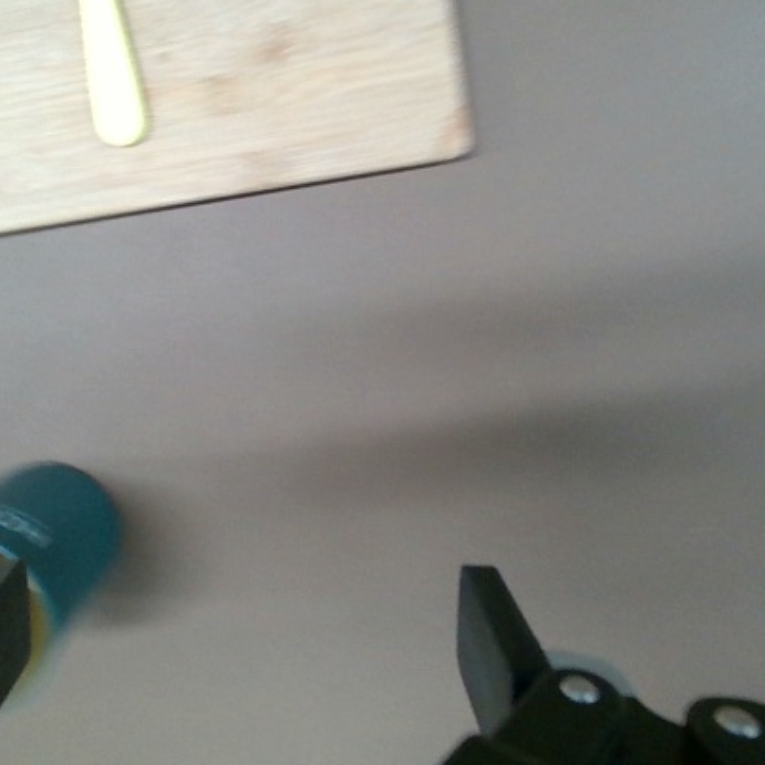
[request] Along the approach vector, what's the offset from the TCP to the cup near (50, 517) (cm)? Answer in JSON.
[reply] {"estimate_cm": 16.7}
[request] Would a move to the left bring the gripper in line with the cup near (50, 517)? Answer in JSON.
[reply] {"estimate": true}
